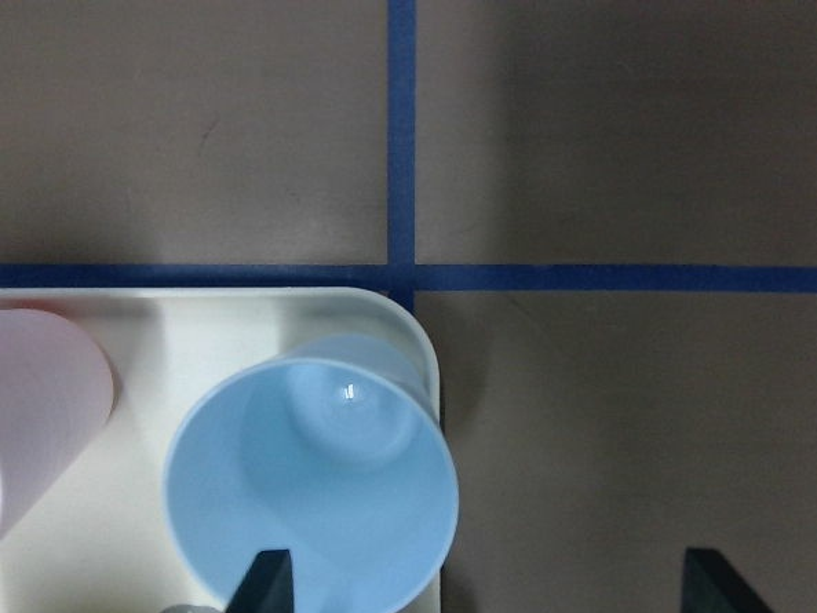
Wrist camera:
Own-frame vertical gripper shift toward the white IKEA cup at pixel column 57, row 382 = up
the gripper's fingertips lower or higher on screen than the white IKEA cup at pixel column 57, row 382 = lower
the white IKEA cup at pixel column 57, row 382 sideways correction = left by 13.6cm
